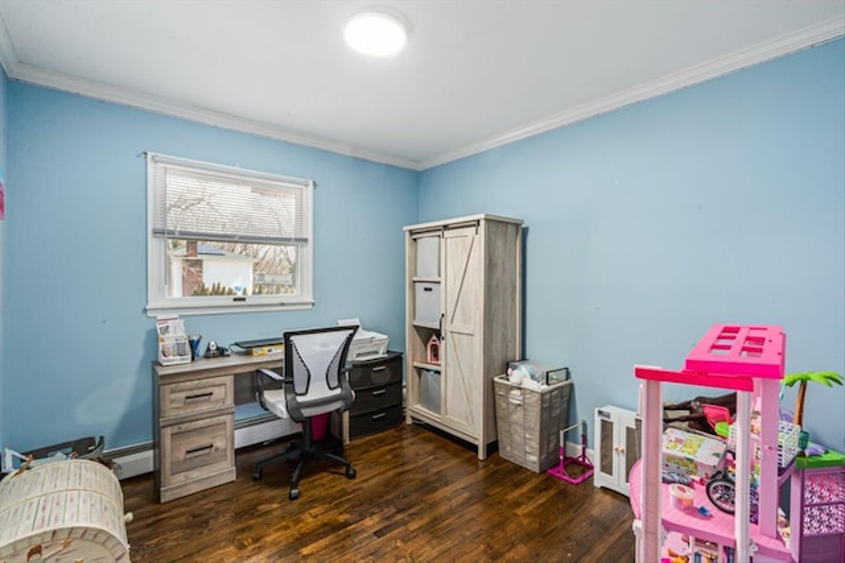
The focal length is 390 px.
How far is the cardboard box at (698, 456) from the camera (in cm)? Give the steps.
Endpoints: (661, 450), (726, 450)
Real span: about 21.9 cm
Apparent span = 726 - 661 = 65 px
Depth = focal length * real span / apparent span = 390 * 21.9 / 65 = 131.4 cm
